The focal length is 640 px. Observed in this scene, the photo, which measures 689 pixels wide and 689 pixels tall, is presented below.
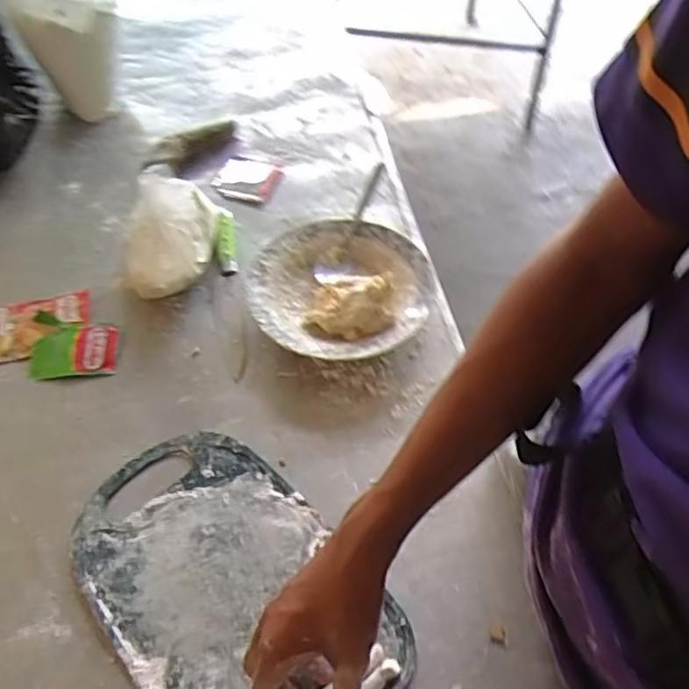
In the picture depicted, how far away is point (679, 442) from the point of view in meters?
0.29

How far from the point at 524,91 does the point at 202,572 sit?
205.3 cm

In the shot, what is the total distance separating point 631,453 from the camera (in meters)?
0.32

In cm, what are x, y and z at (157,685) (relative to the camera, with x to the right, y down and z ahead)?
(-14.2, 25.9, 48.5)

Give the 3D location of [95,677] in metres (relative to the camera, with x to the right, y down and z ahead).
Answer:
(-0.191, 0.255, 0.491)

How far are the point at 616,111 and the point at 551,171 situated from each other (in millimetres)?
1718

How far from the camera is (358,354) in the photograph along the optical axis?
0.64 meters

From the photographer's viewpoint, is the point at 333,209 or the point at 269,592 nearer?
the point at 269,592

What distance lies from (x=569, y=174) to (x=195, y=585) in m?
1.78

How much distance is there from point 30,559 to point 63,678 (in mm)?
104

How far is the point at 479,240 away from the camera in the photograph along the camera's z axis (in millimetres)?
1845

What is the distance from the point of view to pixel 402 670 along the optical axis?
1.597 feet

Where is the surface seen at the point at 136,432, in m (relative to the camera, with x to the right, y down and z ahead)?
(-0.199, 0.084, 0.611)

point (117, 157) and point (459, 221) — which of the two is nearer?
point (117, 157)

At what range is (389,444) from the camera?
608 mm

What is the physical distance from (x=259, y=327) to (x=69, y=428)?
8.16 inches

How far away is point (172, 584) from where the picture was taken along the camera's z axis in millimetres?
529

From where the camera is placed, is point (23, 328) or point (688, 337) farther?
point (23, 328)

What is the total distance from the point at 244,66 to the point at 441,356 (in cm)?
60.0

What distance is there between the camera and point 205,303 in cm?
71.8

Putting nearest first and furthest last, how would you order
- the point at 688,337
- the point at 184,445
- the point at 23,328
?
the point at 688,337, the point at 184,445, the point at 23,328

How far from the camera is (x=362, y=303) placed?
25.76 inches

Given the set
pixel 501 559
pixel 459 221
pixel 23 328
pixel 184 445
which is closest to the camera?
pixel 501 559
